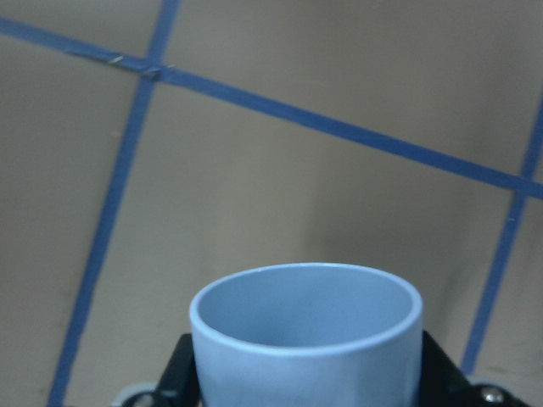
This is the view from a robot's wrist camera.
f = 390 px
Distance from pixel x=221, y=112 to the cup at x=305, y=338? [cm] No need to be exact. About 14cm.
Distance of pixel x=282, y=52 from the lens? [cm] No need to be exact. About 24cm.
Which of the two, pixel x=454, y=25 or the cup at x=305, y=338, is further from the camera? Pixel x=454, y=25.
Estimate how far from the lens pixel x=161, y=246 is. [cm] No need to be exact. About 24cm.
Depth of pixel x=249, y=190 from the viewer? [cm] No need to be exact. About 24cm.
